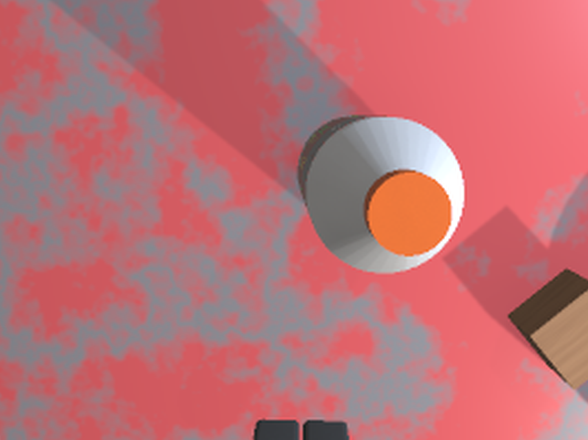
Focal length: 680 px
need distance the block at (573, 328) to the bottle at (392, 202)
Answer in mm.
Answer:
204 millimetres
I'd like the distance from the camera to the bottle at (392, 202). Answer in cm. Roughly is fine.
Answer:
24 centimetres
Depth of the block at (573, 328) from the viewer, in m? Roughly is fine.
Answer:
0.39 metres
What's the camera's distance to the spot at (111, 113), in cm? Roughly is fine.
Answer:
40 centimetres
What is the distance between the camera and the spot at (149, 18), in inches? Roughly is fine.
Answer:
15 inches
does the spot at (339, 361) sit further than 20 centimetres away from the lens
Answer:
Yes
